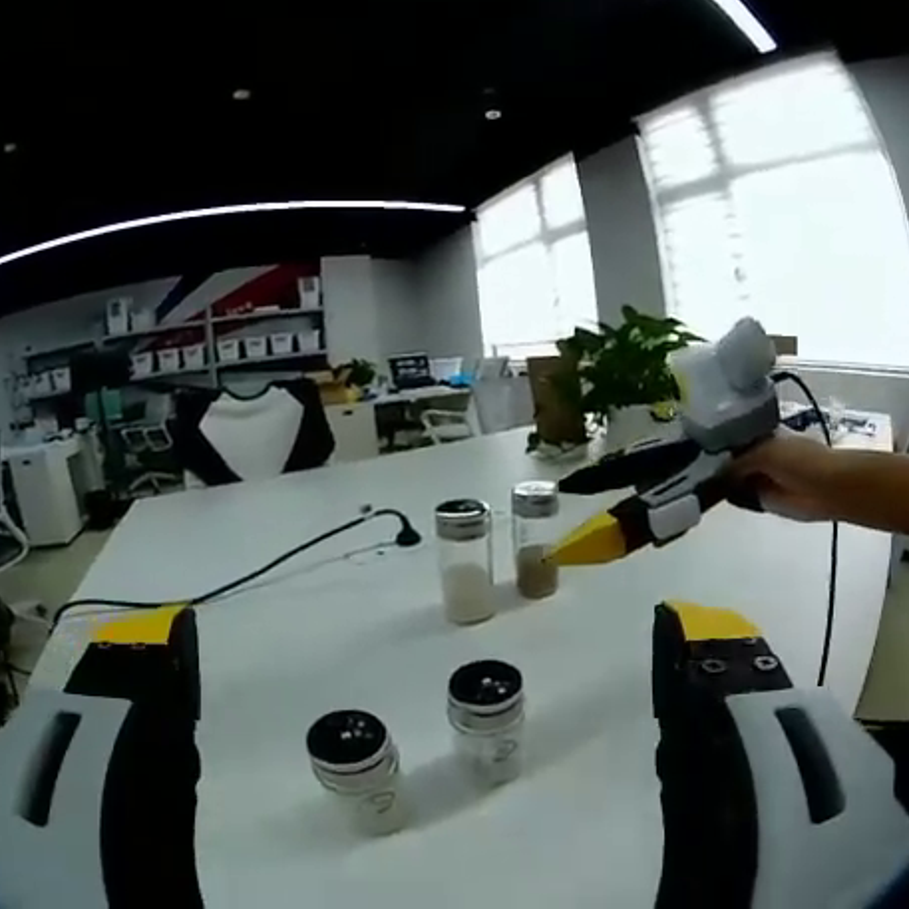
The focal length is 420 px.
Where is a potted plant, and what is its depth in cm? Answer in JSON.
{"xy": [621, 380], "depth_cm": 90.4}
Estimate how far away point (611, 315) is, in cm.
276.6
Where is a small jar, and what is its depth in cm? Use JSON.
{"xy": [484, 691], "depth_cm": 19.6}
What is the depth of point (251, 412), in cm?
116.2
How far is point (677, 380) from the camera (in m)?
0.238
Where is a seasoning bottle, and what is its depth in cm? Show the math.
Location: (462, 520)
Edge pixels: (440, 562), (489, 560)
Size in the image = sqrt((489 - 440)^2 + (562 - 560)^2) = 49 px
Physical size: about 4.8 cm
Depth = focal length * physical size / size in the image = 420 * 4.8 / 49 = 41.1 cm
